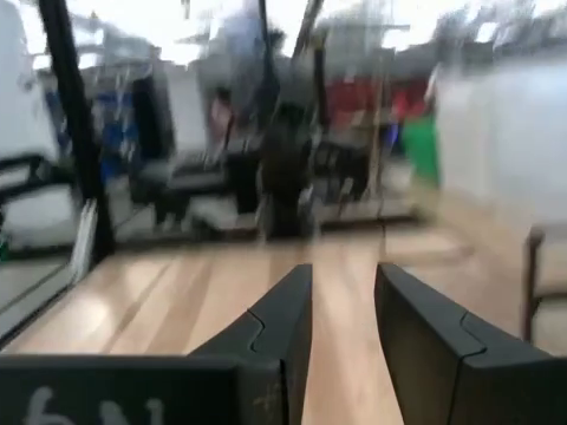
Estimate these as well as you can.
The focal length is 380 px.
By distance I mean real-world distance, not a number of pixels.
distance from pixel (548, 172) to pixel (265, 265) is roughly 17.5 in
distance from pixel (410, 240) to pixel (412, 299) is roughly 26.3 in
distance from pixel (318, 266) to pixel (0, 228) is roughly 27.6 in
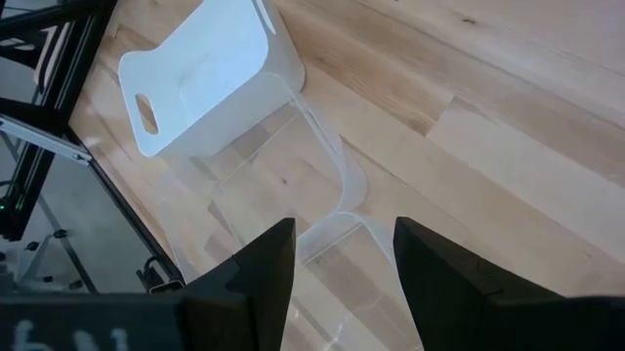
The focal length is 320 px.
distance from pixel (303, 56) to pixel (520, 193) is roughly 9.9 in
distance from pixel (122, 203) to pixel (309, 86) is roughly 14.3 in
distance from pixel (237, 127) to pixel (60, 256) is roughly 100.7 in
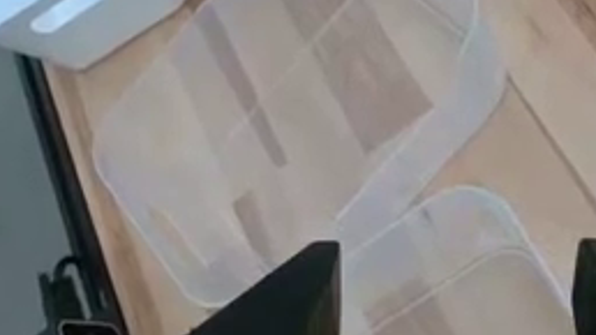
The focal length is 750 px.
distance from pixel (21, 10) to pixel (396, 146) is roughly 10.5 in
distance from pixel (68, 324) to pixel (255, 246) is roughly 4.4 in
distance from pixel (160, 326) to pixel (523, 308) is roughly 8.8 in
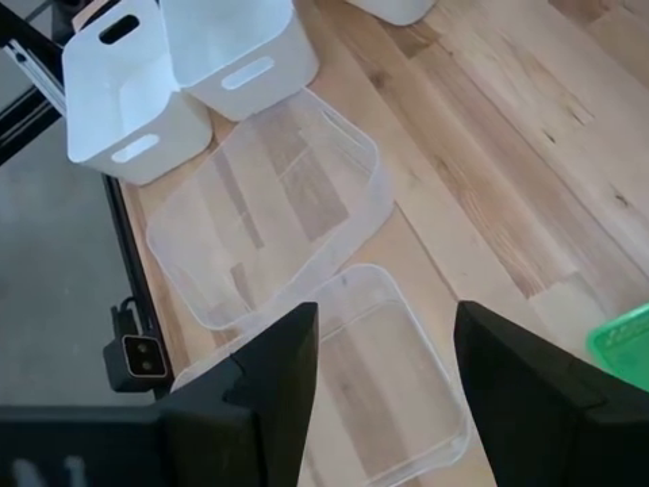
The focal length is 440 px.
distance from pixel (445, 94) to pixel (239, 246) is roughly 10.0 in
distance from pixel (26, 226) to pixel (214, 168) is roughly 77.9 in
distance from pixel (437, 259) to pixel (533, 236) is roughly 3.1 in
